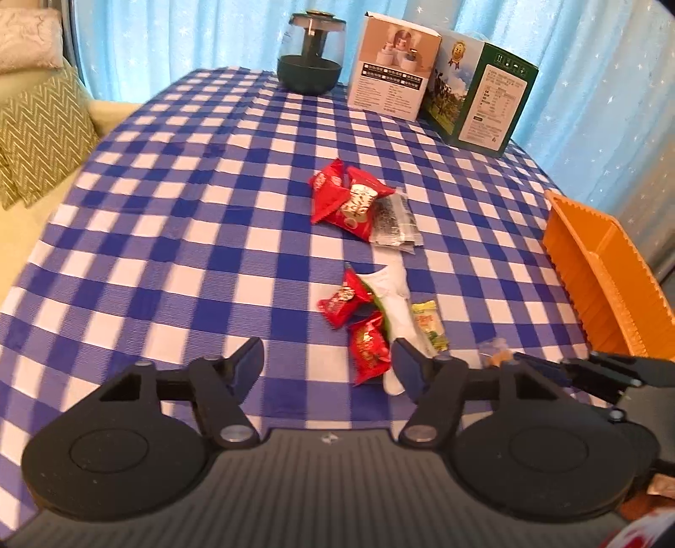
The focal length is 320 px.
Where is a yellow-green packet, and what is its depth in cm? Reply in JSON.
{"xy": [428, 326], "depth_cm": 22.9}
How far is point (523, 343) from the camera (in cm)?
24.8
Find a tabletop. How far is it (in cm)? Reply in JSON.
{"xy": [168, 252], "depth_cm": 24.1}
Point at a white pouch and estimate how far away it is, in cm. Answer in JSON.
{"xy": [394, 295], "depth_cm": 23.0}
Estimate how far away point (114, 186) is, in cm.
27.8
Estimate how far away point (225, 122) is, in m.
0.400
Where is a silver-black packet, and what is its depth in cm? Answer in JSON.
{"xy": [394, 219], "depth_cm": 29.3}
